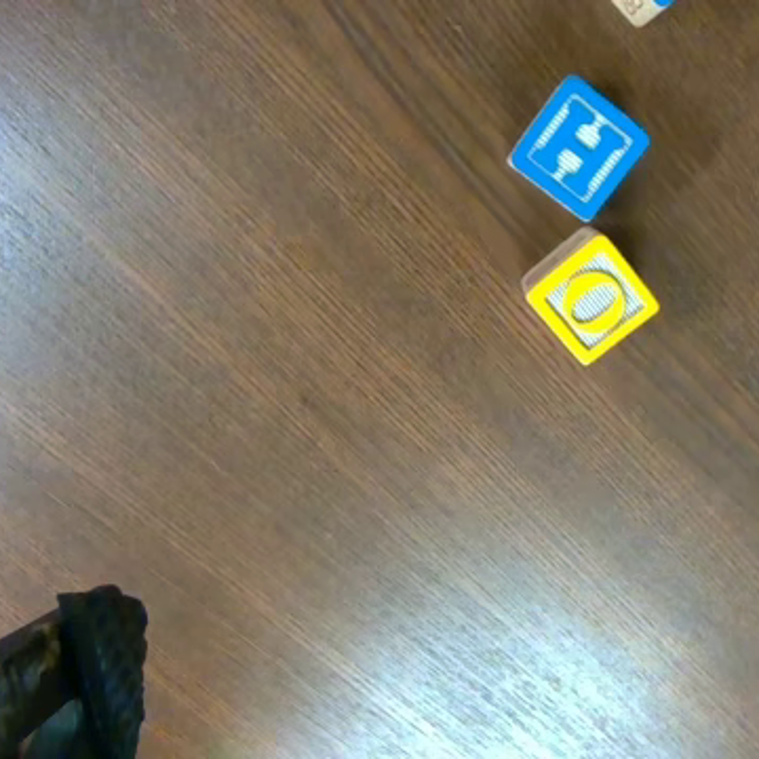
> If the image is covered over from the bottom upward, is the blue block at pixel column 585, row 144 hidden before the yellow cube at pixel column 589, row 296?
no
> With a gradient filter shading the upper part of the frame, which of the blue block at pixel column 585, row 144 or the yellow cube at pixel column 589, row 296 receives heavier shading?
the blue block
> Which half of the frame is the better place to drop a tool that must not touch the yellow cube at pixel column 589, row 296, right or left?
left
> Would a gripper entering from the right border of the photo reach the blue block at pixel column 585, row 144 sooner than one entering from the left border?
yes
